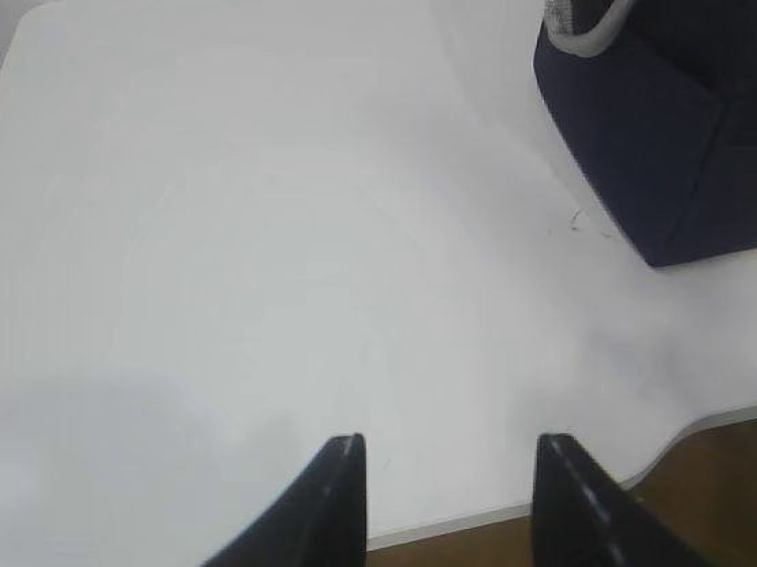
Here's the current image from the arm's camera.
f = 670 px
the bag at <711, 123> left or right of hand = right
the bag at <711, 123> vertical displacement from gripper boresight, wrist camera = 0.041 metres up
gripper advance to level with the bag at <711, 123> = 0.233 metres
